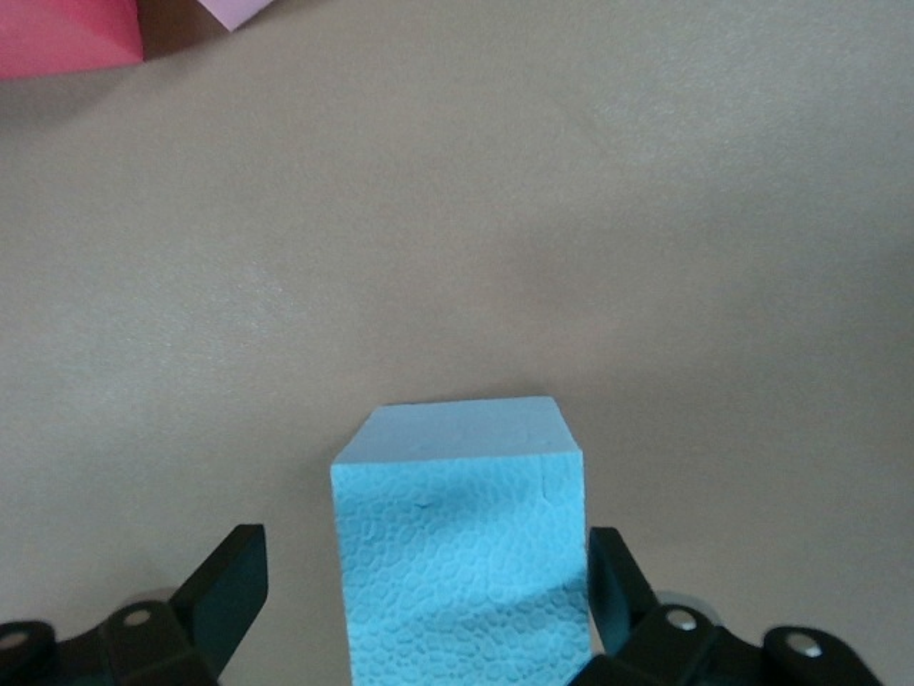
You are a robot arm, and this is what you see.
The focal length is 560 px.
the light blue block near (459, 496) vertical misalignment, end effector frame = up 32mm
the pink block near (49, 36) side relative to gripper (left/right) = left
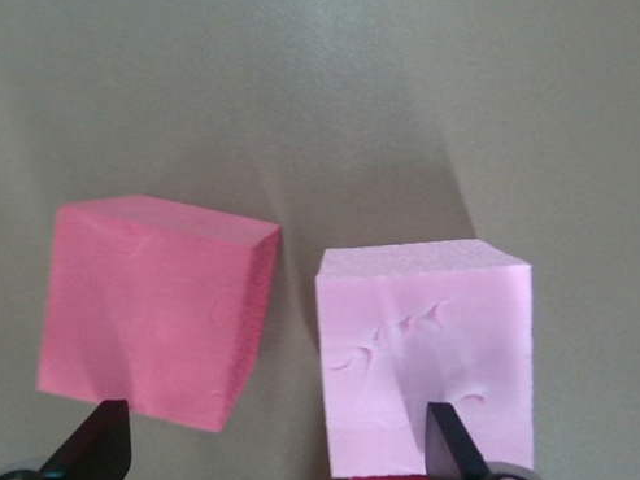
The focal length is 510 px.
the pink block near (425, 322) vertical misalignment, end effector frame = up 41mm
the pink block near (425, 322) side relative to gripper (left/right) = right
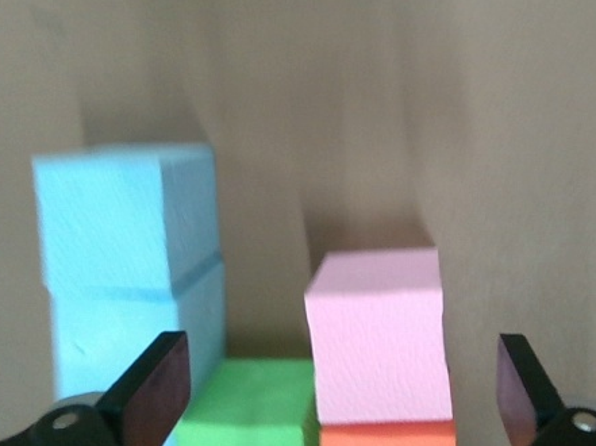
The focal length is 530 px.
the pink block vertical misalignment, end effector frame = up 3mm
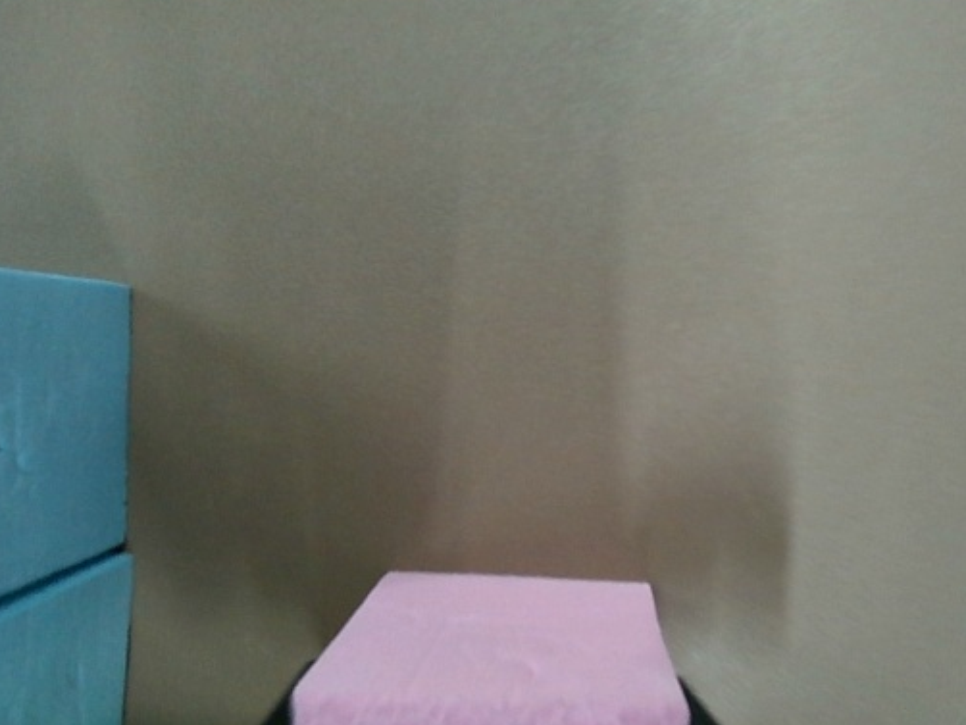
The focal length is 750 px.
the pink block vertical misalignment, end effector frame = up 25mm
